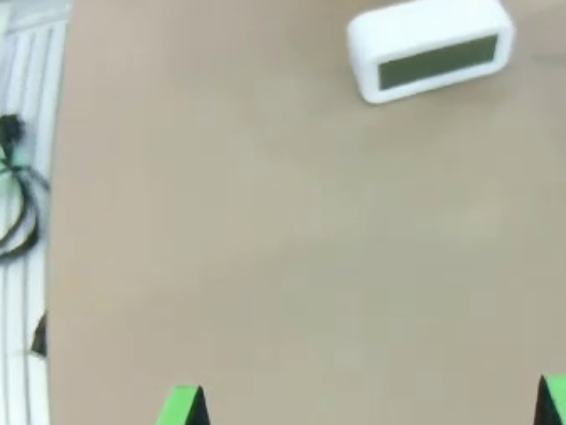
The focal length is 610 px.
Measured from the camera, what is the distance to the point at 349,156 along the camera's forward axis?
0.520m

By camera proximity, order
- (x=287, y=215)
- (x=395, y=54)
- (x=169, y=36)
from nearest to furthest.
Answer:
(x=395, y=54) → (x=287, y=215) → (x=169, y=36)

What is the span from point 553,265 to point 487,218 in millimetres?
66

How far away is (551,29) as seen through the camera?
54.0cm

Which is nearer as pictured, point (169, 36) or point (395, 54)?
point (395, 54)

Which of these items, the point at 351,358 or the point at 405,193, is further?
the point at 405,193

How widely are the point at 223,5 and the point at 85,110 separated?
0.176 m

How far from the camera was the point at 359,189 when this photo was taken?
506 mm

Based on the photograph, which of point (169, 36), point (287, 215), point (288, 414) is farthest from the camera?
point (169, 36)

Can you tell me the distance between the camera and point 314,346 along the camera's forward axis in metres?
0.462

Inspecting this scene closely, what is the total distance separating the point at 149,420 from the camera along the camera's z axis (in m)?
0.460

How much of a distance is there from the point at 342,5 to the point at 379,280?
28.4cm

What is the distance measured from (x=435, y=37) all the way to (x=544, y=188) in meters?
0.154

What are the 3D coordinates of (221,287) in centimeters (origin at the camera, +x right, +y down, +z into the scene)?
(-5.0, 6.0, 49.3)

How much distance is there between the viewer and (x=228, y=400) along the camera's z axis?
0.457 metres

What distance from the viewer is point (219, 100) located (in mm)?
565

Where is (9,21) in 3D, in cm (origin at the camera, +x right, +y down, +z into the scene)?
(-43.6, -29.6, 87.1)

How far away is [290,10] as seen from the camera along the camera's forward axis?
59.6 centimetres

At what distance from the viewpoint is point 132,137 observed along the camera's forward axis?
0.566m

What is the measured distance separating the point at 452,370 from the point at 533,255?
113 mm

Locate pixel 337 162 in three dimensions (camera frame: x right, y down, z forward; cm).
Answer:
(4.6, -4.2, 51.9)

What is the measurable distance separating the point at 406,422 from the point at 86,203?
0.337 metres

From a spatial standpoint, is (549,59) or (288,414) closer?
(288,414)
